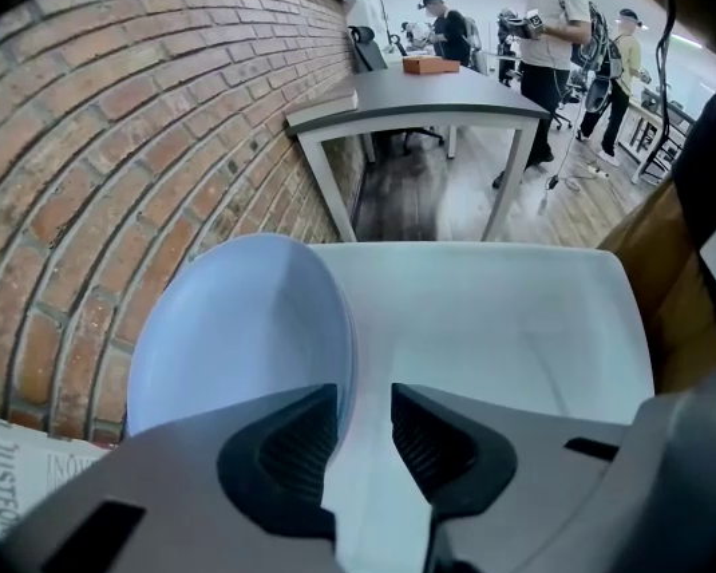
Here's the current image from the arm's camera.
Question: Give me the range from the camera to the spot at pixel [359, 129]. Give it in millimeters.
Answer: Roughly 579 mm

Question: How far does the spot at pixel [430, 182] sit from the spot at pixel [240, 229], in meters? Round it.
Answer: Roughly 1.62 m

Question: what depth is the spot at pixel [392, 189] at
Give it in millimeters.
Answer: Roughly 1621 mm

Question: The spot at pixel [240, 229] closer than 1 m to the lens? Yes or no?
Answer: Yes

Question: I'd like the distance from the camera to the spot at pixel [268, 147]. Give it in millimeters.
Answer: Roughly 532 mm

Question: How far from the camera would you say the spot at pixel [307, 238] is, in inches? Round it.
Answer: Roughly 32 in

